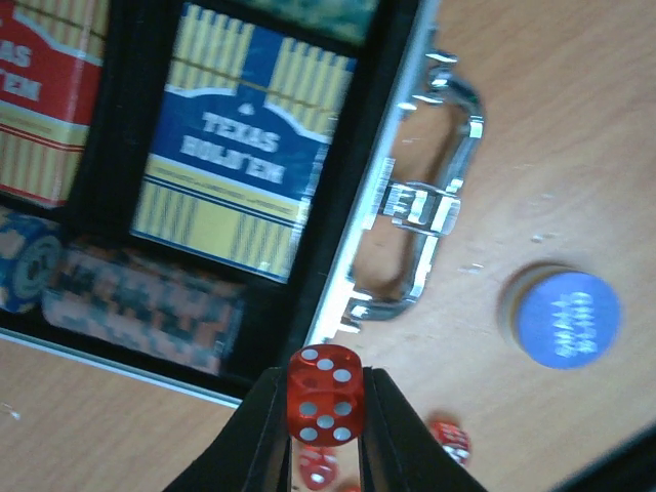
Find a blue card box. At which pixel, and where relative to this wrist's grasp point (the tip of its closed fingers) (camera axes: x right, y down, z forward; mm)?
(241, 154), offset (-32, -70, 59)

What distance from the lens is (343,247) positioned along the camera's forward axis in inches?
5.95

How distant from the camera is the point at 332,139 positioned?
0.153 meters

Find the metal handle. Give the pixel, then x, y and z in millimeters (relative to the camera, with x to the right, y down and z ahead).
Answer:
(431,205), at (44, -18, 166)

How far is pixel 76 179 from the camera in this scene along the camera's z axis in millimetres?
164

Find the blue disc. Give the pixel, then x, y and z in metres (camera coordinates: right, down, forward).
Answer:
(567, 318), at (0.110, 0.032, 0.179)

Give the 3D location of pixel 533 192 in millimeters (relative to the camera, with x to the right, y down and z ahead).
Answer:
(95, -25, 181)

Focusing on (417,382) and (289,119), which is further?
(417,382)

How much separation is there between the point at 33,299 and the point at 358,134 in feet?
0.491

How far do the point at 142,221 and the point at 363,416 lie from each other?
12.1 cm

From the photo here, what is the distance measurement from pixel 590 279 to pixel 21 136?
0.243 metres

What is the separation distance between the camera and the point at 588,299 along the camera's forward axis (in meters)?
0.177

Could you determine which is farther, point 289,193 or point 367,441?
point 289,193

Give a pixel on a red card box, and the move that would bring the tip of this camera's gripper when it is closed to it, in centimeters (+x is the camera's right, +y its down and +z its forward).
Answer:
[36,92], offset (-10.9, -9.3, 5.4)

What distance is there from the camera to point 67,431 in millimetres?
208

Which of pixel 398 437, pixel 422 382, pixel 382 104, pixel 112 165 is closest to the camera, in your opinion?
pixel 398 437

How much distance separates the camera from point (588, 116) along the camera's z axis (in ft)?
0.570

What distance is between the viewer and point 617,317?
7.04 inches

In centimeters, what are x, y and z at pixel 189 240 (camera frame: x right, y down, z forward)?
(-5.4, -0.3, 16.1)

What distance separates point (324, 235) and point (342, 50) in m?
0.068

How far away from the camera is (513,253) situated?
18.6cm
